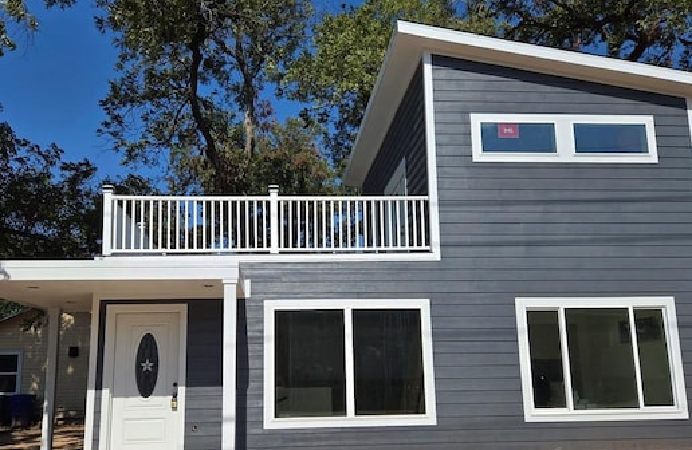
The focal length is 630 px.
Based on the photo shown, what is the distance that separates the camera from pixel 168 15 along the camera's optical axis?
14.7 metres

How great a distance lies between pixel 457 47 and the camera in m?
9.09

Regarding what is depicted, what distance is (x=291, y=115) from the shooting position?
76.0 feet

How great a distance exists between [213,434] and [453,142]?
5237 mm

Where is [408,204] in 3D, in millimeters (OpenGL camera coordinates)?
(957, 318, -9704)

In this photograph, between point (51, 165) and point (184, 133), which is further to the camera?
point (184, 133)

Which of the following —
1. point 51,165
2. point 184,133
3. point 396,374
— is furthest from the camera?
point 184,133

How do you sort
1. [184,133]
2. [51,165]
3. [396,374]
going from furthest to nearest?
[184,133]
[51,165]
[396,374]

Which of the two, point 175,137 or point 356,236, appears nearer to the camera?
point 356,236

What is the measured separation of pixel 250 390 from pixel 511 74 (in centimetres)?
588

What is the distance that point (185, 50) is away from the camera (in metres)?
17.5

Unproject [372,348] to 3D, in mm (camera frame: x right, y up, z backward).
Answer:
(354, -1685, -8505)

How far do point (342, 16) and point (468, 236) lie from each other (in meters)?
11.9

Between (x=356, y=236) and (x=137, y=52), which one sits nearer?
(x=356, y=236)

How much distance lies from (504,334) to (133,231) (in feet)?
17.4

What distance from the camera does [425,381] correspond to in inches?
330

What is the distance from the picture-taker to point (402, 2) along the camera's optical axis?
19.0 metres

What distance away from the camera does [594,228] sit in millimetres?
8993

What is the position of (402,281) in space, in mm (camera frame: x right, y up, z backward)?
(785, -789, -8683)

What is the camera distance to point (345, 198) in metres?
9.00

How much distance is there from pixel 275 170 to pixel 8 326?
32.0ft

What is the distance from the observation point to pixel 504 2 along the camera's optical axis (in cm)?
1795

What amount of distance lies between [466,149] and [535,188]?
1.14 metres
